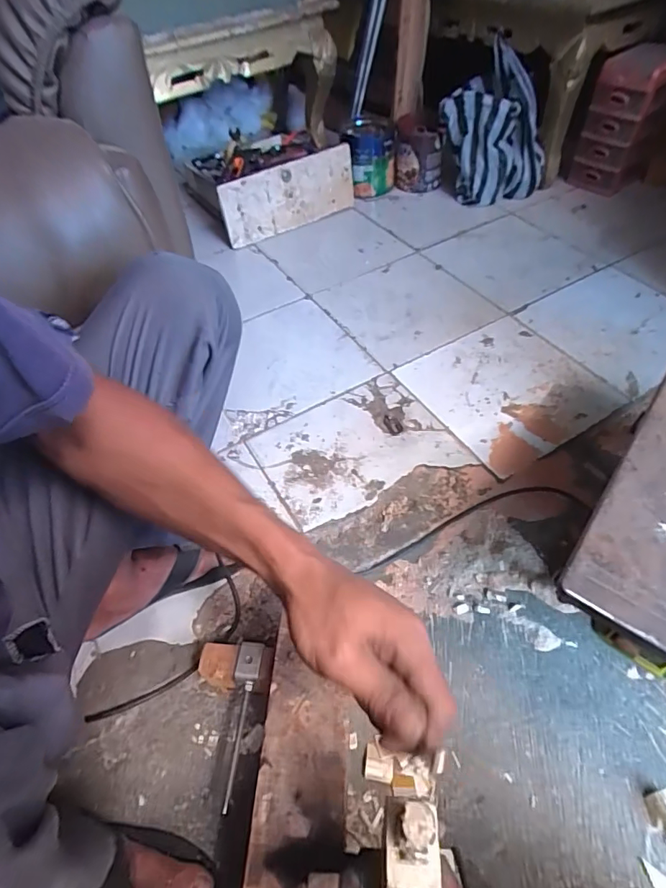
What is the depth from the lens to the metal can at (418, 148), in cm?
129.4
